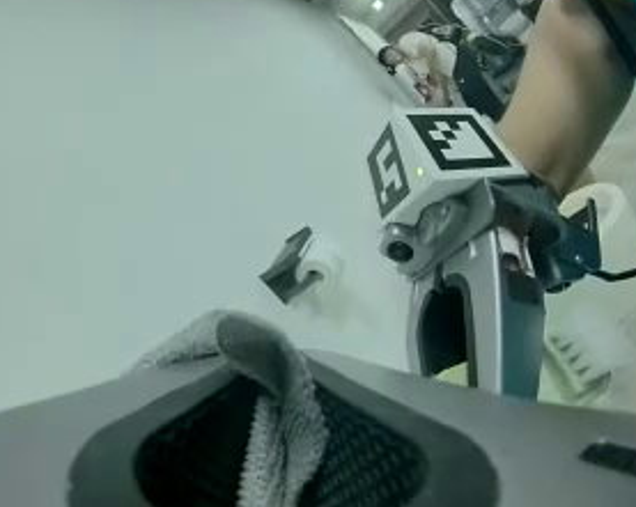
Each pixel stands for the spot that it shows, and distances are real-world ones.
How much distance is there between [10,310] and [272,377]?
527 mm

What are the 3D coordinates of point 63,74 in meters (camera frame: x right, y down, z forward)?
(-0.611, -0.413, 0.618)

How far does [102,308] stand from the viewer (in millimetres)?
517

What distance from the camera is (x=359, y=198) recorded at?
1494 mm

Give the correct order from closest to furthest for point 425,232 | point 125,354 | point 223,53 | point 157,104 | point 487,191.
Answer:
point 487,191 < point 425,232 < point 125,354 < point 157,104 < point 223,53

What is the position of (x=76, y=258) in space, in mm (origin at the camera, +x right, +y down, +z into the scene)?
(-410, 23, 514)

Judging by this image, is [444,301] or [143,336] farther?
[143,336]

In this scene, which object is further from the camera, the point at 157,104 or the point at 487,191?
the point at 157,104

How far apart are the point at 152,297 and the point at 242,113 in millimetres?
796

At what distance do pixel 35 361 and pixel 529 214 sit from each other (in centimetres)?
59.0

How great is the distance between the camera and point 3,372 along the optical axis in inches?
14.26

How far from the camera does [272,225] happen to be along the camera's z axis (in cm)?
96.3

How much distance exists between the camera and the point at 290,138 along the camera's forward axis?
1.30 meters

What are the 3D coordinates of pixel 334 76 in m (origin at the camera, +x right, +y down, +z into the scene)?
(0.141, -1.248, 2.259)

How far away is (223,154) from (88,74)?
1.445 ft

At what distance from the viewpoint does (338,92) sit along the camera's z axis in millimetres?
2113

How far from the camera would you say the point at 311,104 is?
1.67 metres

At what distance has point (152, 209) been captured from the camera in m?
0.68

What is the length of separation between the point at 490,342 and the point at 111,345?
1.793ft

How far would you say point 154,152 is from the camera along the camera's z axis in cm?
75.3

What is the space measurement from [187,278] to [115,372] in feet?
0.78

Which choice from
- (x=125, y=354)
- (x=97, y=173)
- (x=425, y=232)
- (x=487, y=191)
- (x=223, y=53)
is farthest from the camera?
(x=223, y=53)
